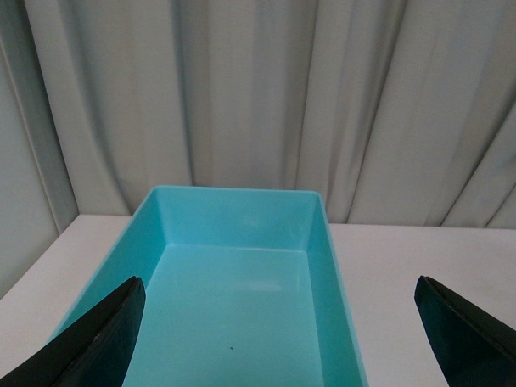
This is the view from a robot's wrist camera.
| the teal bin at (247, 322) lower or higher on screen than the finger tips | lower |
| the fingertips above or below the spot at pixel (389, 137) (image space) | below |
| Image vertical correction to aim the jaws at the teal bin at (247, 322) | down |
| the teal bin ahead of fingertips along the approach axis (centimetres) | 20.3 |
